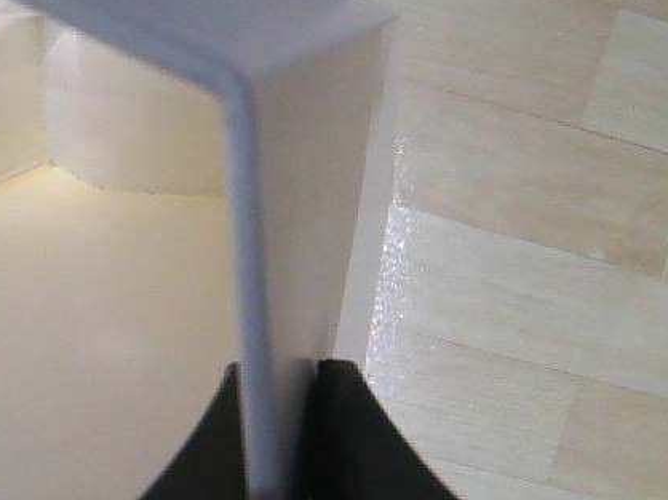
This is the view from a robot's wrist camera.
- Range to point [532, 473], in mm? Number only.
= 867
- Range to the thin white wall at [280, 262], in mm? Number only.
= 91
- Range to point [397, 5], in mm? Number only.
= 781
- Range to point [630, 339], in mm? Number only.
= 856
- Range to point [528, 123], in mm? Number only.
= 811
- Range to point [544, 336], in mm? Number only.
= 846
